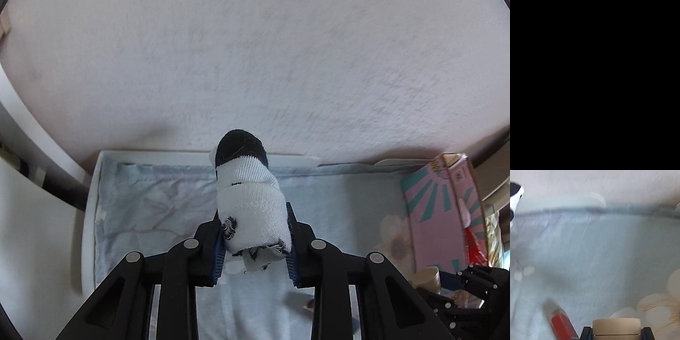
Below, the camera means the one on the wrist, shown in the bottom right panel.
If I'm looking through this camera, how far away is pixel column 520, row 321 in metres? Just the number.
0.237

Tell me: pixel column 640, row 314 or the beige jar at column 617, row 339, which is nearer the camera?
beige jar at column 617, row 339

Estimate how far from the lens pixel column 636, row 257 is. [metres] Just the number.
0.221

